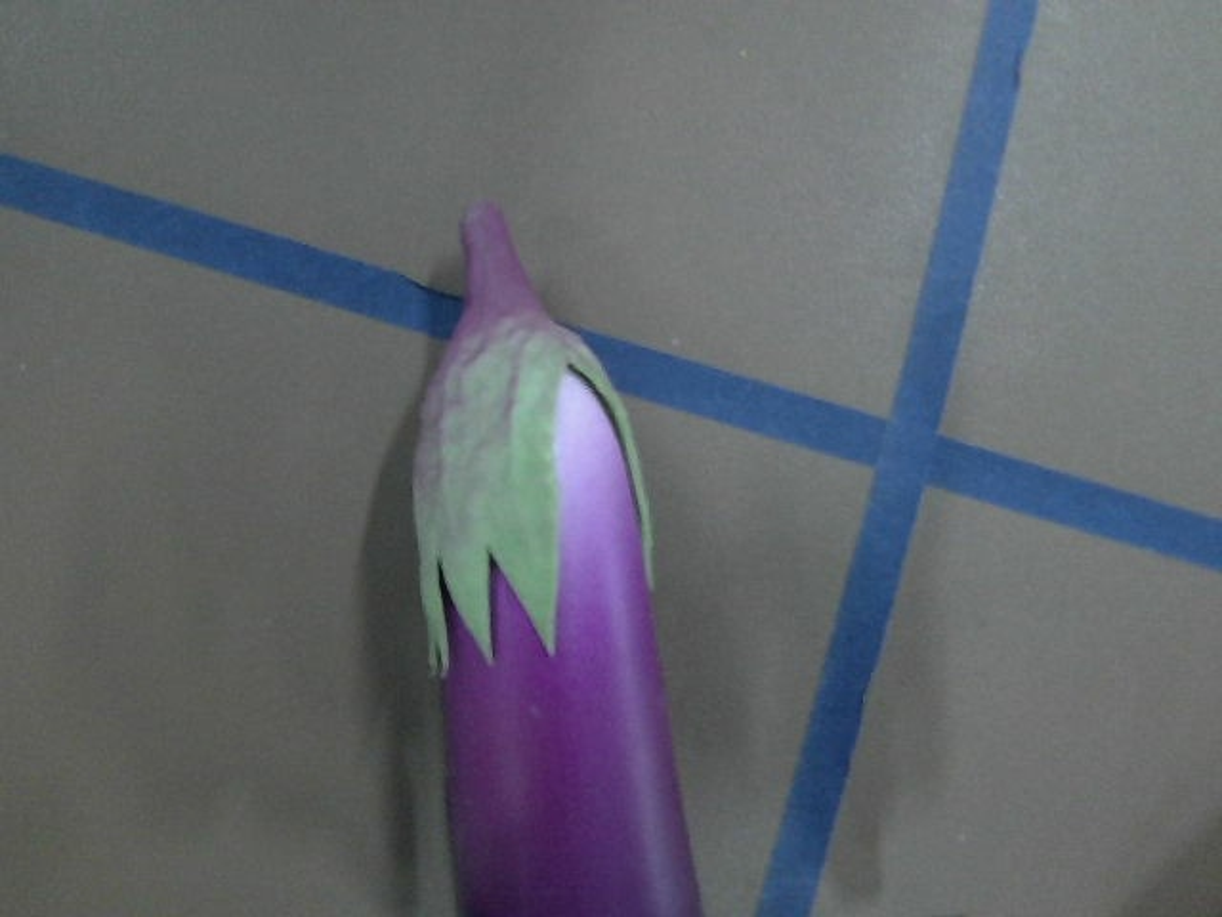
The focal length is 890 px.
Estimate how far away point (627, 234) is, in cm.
17.3
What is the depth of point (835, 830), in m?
0.166
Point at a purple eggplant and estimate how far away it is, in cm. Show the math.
Position in the image: (531, 511)
Edges: (421, 581), (650, 551)
Span in pixels = √((650 − 421)² + (581 − 551)²) = 231 px
Real span ≈ 3.7 cm
Distance = focal length × real span ÷ span in pixels = 890 × 3.7 ÷ 231 = 14.3 cm
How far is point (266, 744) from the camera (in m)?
0.165
